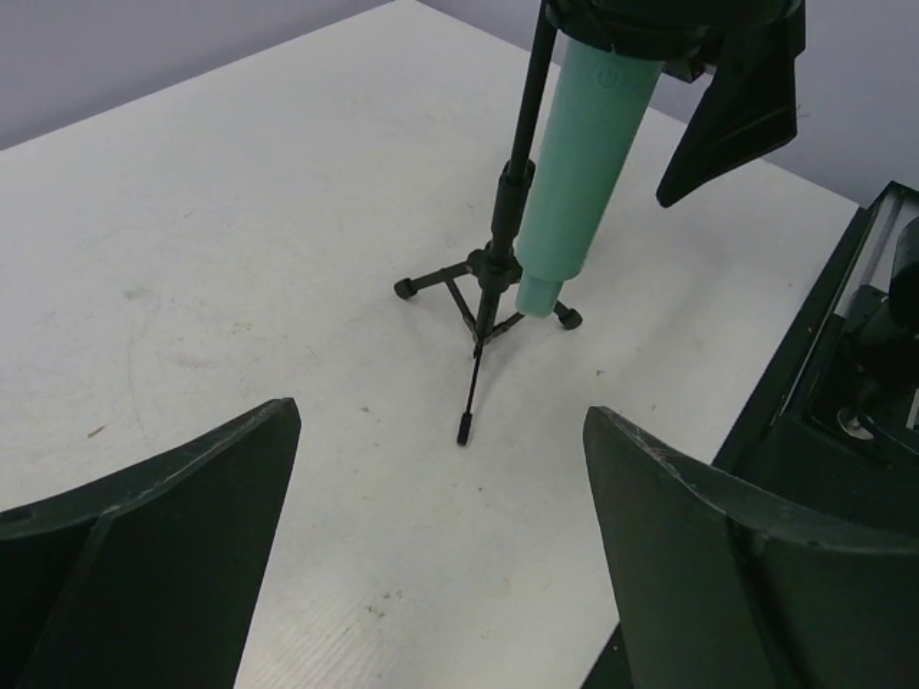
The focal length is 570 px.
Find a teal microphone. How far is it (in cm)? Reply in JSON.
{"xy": [605, 89], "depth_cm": 18.5}
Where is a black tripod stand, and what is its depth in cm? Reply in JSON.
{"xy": [493, 264], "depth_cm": 38.1}
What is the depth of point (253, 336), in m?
0.450
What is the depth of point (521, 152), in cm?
31.3
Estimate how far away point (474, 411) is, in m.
0.428
